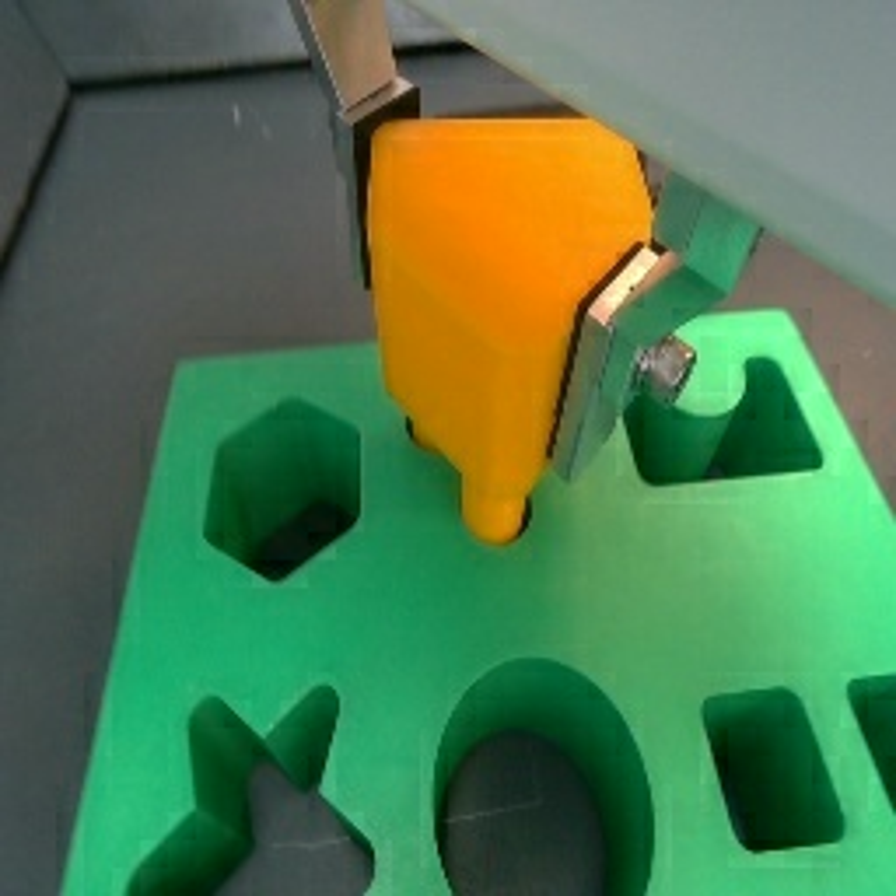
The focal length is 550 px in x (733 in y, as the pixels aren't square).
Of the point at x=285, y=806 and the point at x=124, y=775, the point at x=124, y=775 is higher.
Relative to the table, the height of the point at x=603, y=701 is 2 inches.
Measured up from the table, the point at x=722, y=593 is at 2 inches.
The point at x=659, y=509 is 2 inches above the table.
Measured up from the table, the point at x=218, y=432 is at 2 inches.
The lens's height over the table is 8 inches.
